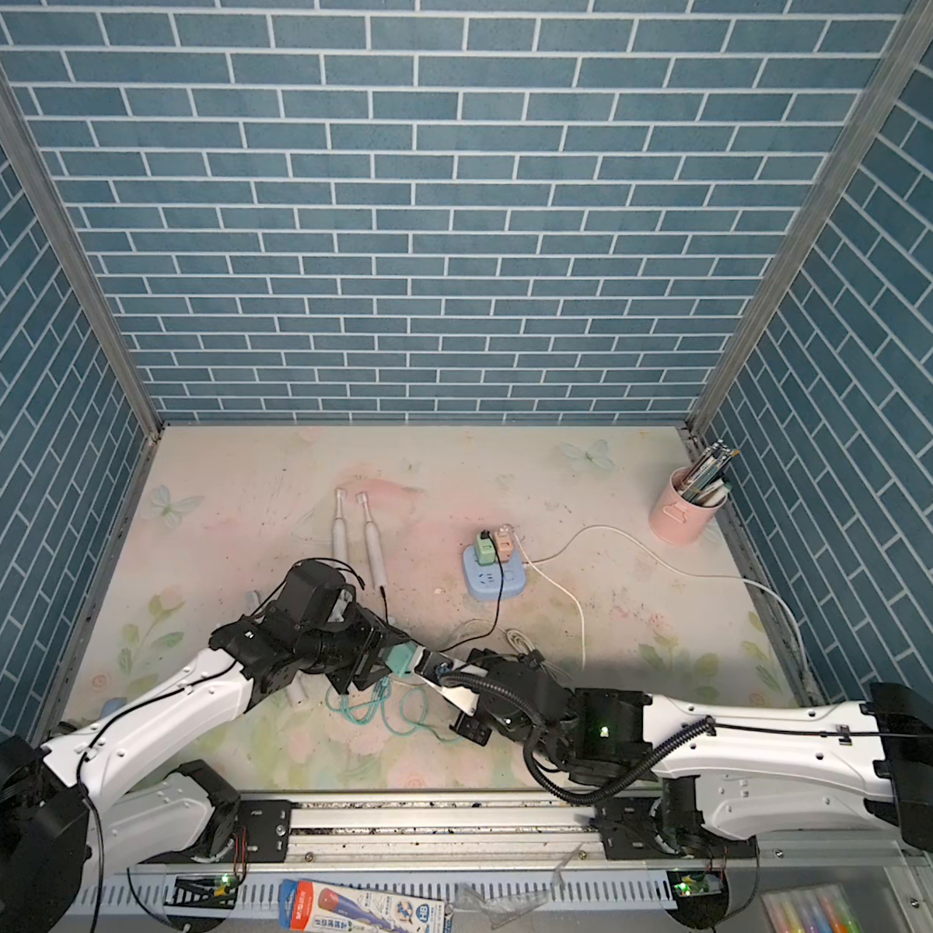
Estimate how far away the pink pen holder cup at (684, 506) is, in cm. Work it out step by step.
Real size ≈ 13.2 cm
Edge pixels: (664, 538), (705, 475)
Size in the image = sqrt((705 - 664)^2 + (538 - 475)^2) = 75 px
Focal length ≈ 570 px
Distance from the camera = focal length * real size / size in the image = 570 * 13.2 / 75 = 100.3 cm
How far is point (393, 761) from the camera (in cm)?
81.2
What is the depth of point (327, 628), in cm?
68.7
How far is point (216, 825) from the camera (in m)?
0.652
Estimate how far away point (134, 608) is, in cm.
96.4
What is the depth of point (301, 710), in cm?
85.6
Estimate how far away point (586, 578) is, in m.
1.002
